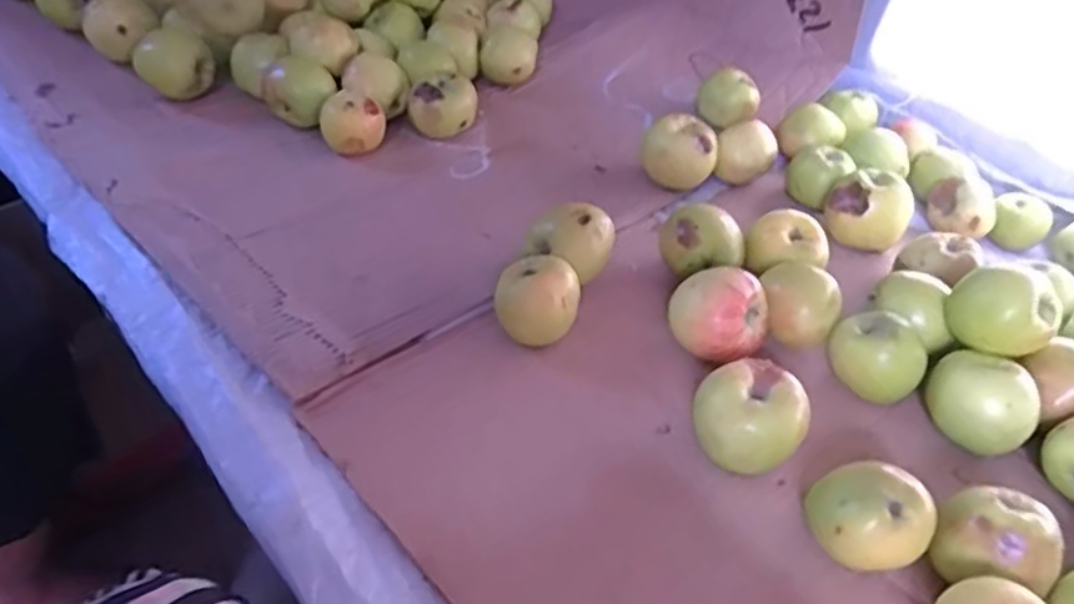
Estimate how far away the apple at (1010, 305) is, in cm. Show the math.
Edges: (943, 310), (1063, 310)
Physical size ≈ 8.1 cm
Size in the image = 1063 - 943 = 120 px
Focal length ≈ 780 px
Distance = focal length × physical size / size in the image = 780 × 8.1 / 120 = 52.6 cm
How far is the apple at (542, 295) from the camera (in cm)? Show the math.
Edges: (538, 254), (538, 347)
Physical size ≈ 6.6 cm
Size in the image = 347 - 254 = 93 px
Distance = focal length × physical size / size in the image = 780 × 6.6 / 93 = 55.4 cm
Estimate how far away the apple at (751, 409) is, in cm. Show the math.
Edges: (691, 414), (810, 414)
Physical size ≈ 7.4 cm
Size in the image = 810 - 691 = 119 px
Distance = focal length × physical size / size in the image = 780 × 7.4 / 119 = 48.5 cm
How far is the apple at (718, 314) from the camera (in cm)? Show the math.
Edges: (667, 314), (768, 314)
Physical size ≈ 7.1 cm
Size in the image = 768 - 667 = 101 px
Distance = focal length × physical size / size in the image = 780 × 7.1 / 101 = 54.8 cm
